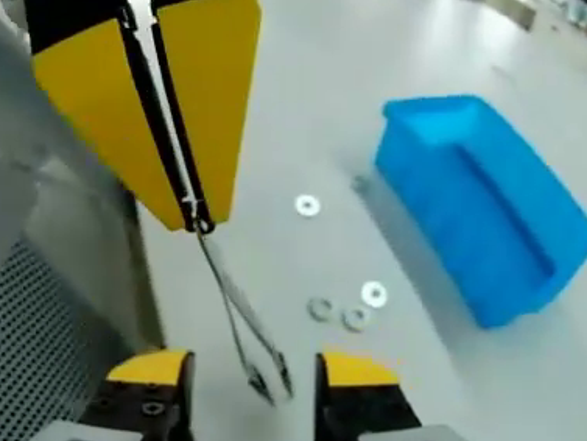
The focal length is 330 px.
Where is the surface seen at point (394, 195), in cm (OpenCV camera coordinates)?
(7.6, -1.7, 24.0)

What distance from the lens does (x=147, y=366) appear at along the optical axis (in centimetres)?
8.3

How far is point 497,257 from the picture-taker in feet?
0.532

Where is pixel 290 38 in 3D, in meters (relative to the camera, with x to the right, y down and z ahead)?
(0.001, -0.239, 0.388)

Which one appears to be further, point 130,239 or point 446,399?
point 130,239

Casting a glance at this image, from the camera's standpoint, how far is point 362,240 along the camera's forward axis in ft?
0.697

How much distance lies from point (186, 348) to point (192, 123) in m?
0.134

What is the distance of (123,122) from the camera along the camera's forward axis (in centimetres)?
5.6

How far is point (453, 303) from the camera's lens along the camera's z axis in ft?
0.633

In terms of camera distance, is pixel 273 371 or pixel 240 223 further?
pixel 240 223

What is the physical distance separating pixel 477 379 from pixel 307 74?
32.1 cm

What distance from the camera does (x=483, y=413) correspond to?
150mm

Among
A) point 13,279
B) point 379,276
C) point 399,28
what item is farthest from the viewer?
point 399,28

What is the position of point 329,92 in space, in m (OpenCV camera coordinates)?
(0.038, -0.127, 0.314)

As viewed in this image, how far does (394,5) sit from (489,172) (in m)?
0.524

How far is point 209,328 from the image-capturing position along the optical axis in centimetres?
16.6

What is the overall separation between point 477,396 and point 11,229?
28.3cm

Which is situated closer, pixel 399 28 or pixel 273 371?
pixel 273 371

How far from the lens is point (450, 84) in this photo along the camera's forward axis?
37.3cm

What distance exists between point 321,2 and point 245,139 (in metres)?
0.438

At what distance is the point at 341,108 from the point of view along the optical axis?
299mm

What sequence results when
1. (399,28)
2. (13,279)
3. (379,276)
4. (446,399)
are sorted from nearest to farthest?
(13,279) → (446,399) → (379,276) → (399,28)

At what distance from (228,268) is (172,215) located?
0.126 m
